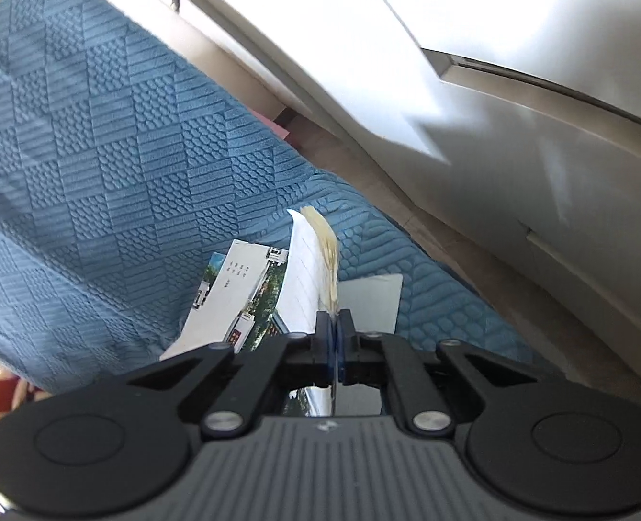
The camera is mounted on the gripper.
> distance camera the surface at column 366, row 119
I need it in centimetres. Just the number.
41.4
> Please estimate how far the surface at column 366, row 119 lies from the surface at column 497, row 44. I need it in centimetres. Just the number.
30.2
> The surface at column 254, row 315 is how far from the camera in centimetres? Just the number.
37.0
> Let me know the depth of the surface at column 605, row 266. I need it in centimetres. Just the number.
20.5
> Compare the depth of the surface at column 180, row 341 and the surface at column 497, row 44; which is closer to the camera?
surface at column 497, row 44
